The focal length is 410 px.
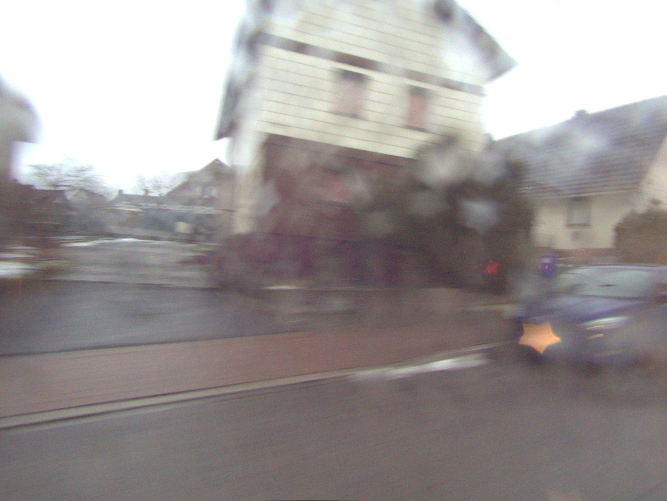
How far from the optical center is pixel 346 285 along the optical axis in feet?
29.4

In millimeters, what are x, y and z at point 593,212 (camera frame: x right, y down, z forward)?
(11258, -1592, 18422)

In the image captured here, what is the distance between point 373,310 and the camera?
8885mm

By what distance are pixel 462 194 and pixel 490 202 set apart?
0.88m

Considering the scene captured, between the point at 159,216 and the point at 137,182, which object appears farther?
the point at 137,182

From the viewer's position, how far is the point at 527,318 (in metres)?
5.99

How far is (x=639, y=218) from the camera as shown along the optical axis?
50.6 ft

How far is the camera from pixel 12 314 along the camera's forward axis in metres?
6.24

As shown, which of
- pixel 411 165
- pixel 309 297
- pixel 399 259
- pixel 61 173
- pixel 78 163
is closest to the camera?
pixel 309 297

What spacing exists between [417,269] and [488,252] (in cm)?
209

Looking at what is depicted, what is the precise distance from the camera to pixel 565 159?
21055mm

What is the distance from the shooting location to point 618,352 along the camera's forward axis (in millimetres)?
5411

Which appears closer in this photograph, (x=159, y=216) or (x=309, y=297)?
(x=309, y=297)

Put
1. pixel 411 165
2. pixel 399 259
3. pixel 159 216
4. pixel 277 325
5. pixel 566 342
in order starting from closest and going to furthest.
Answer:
pixel 566 342
pixel 277 325
pixel 399 259
pixel 411 165
pixel 159 216

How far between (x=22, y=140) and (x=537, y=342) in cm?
2143

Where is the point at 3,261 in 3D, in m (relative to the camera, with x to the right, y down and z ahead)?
(-7.46, 0.23, 8.92)

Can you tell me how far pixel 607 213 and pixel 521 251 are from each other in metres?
9.72

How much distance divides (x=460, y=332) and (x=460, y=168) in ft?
13.9

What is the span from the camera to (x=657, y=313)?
19.4 feet

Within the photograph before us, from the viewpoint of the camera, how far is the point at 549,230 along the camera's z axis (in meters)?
20.1

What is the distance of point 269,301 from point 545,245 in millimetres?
16670

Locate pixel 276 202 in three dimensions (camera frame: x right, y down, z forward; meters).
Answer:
(-1.47, -1.18, 10.40)

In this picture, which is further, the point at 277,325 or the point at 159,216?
the point at 159,216
